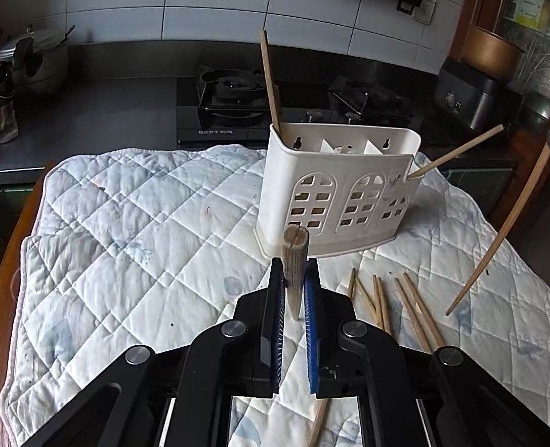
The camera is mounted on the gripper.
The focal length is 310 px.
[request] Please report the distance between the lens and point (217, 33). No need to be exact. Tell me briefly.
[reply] Maybe 0.85 m.
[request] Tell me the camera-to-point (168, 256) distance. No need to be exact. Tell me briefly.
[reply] It's 0.34 m away.
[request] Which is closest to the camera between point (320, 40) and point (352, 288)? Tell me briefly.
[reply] Point (352, 288), it seems.
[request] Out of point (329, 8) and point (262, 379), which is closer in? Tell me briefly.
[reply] Going with point (262, 379).
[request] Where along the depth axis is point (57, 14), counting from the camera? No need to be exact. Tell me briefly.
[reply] 0.62 m, roughly.
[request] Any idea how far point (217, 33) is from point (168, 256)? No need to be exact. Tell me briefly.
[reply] Around 0.82 m, point to point.
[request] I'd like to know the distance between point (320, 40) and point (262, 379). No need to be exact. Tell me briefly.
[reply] 1.12 m
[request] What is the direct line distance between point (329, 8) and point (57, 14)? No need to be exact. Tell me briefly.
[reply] I get 0.92 m.
